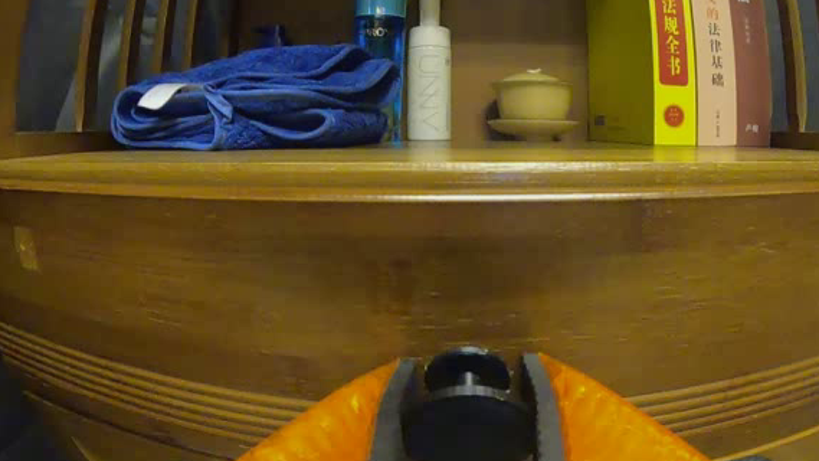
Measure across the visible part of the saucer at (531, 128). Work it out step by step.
True size ~ 7.1 cm
Edges: (492, 129), (566, 130)
Apparent size = sqrt((566 - 492)**2 + (130 - 129)**2) = 74 px
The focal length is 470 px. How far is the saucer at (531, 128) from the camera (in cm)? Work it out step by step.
Depth = focal length * true size / apparent size = 470 * 7.1 / 74 = 45.1 cm
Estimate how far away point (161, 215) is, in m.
0.148
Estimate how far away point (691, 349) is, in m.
0.158
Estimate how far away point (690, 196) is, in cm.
15.3
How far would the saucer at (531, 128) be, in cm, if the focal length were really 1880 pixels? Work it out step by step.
Depth = focal length * true size / apparent size = 1880 * 7.1 / 74 = 180.4 cm
